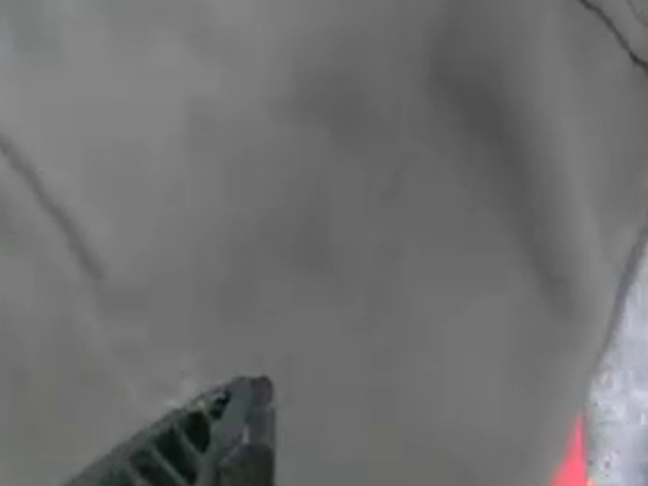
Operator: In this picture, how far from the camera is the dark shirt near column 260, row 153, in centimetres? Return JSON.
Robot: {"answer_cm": 22}
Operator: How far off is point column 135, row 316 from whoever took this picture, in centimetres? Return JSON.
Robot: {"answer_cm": 22}
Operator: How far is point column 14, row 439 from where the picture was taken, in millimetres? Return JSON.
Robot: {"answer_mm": 214}
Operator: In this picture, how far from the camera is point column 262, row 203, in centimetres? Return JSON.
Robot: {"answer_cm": 22}
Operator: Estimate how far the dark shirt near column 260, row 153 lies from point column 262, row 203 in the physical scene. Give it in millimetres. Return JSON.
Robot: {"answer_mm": 11}
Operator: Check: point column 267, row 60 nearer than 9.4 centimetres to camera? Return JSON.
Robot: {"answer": false}
